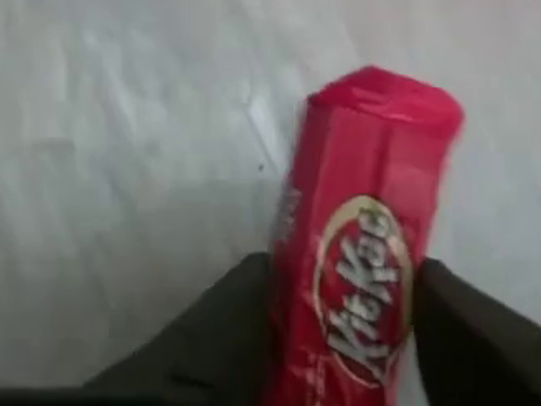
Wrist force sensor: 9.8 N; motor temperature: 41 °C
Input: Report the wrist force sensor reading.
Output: 9.8 N
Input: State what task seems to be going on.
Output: Picking up or placing a KitKat
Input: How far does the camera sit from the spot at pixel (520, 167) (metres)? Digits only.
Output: 0.114
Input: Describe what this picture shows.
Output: A red KitKat in its wrapper lies between two dark gripper fingers over a pale, whitish surface.
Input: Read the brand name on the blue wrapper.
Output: The wrapper is red; it says KitKat.
